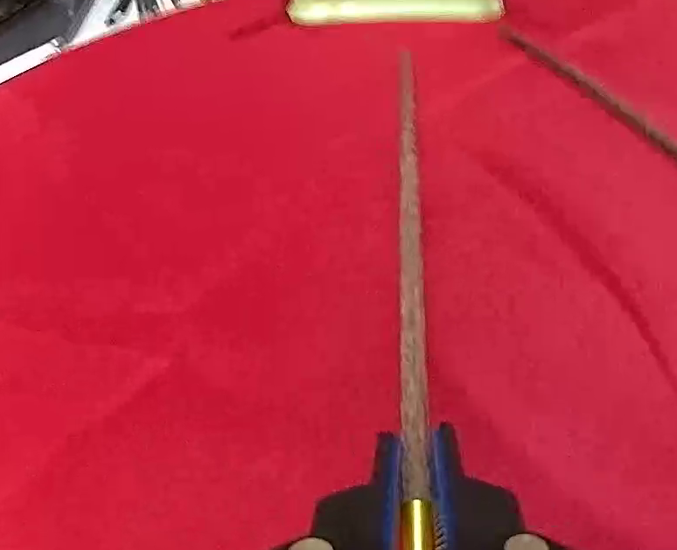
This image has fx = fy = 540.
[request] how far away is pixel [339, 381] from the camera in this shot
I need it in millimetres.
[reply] 152 millimetres.
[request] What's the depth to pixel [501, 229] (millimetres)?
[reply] 183 millimetres.
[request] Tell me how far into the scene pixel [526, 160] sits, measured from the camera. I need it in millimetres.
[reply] 207 millimetres.
